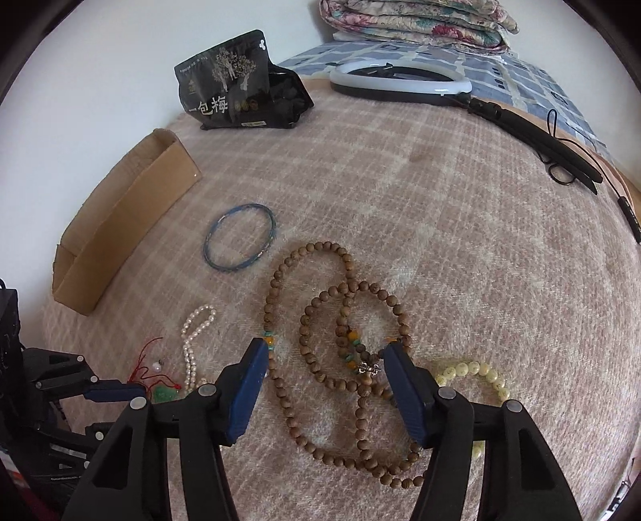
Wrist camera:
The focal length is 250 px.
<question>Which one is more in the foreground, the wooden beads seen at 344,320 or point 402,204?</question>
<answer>Between the wooden beads seen at 344,320 and point 402,204, the one closer to the camera is the wooden beads seen at 344,320.</answer>
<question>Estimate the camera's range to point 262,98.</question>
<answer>From the lens, point 262,98 is about 24.1cm away.</answer>
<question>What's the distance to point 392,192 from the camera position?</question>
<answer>The camera sees point 392,192 at a depth of 19.0cm.</answer>
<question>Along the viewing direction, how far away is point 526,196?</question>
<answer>Point 526,196 is at a depth of 16.2cm.</answer>
